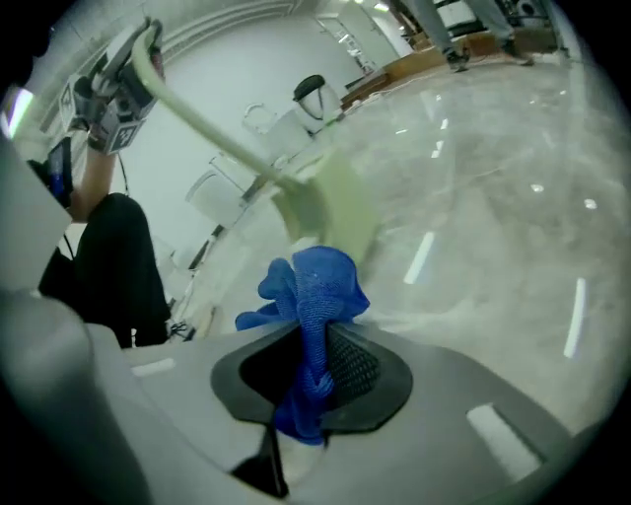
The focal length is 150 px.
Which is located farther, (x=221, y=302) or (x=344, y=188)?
(x=221, y=302)

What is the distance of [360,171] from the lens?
0.303 metres

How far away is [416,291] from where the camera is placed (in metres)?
0.111

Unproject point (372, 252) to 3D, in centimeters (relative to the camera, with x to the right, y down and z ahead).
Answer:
(6.6, 0.6, 16.7)

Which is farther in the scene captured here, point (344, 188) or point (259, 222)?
point (259, 222)

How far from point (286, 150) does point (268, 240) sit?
4.773ft

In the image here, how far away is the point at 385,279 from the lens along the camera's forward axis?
137mm

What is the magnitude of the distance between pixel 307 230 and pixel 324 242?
0.036 meters

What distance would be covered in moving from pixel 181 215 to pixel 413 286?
231.8 centimetres

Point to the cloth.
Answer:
(312,287)

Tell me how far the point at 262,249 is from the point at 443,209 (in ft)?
1.274

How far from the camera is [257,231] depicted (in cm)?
53.7

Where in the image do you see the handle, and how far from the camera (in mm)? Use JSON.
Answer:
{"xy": [208, 127], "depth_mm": 97}

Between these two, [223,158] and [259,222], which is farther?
[223,158]

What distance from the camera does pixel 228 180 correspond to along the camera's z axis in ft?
5.468

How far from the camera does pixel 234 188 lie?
5.667 ft

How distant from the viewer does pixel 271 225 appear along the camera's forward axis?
468 millimetres

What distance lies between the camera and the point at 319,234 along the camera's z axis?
6.36 inches

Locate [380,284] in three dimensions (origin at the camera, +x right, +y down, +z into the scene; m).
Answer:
(0.063, 0.037, 0.138)
